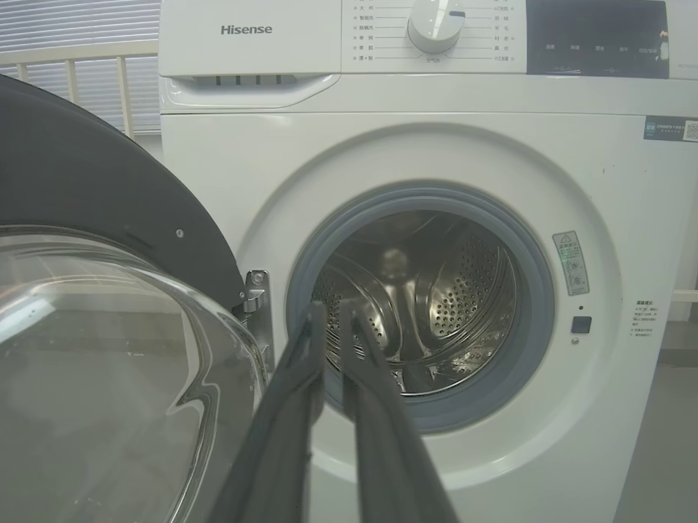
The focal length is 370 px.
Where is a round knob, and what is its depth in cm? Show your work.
Location: (435, 22)
Endpoints: (411, 12), (460, 31)
Apparent size = sqrt((460 - 411)^2 + (31 - 12)^2) = 53 px
Real size ≈ 5.1 cm
Depth = focal length * real size / apparent size = 370 * 5.1 / 53 = 35.6 cm
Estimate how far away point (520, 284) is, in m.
0.45
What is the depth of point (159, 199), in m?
0.28
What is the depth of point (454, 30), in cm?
35.8
